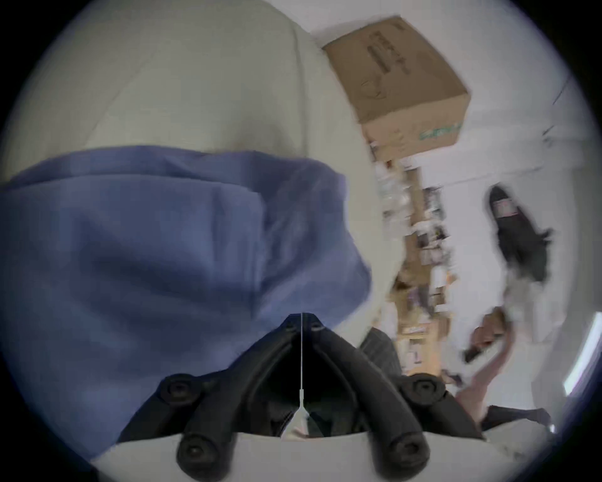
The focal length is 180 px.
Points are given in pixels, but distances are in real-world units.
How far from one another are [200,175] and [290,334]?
0.111m

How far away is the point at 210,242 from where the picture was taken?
0.101m

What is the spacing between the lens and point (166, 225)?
8.0 centimetres

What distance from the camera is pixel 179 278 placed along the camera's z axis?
86 millimetres

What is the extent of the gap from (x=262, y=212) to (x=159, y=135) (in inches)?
3.71

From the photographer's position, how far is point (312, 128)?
0.765 feet

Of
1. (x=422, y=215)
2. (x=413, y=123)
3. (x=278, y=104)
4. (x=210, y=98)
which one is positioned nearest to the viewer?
(x=210, y=98)

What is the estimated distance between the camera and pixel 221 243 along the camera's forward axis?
107mm

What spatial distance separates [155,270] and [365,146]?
0.658 m

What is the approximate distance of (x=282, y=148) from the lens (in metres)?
0.172

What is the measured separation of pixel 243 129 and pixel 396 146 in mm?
905

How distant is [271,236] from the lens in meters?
0.139

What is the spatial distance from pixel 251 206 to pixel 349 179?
26.7 centimetres

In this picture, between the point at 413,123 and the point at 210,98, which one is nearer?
the point at 210,98

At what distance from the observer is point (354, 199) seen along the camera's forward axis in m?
0.337

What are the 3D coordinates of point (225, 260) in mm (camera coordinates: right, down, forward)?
(-49, 12, 108)

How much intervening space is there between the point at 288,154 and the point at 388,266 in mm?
524

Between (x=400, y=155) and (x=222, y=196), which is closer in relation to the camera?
(x=222, y=196)

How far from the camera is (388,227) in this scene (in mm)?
595

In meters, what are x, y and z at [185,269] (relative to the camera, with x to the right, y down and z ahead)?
(-0.067, 0.016, 0.089)

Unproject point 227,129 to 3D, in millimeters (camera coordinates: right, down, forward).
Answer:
(-60, -91, 118)

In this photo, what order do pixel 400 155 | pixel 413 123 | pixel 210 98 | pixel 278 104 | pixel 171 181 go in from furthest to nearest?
pixel 400 155 > pixel 413 123 > pixel 278 104 > pixel 210 98 > pixel 171 181

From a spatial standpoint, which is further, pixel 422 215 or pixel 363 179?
pixel 422 215
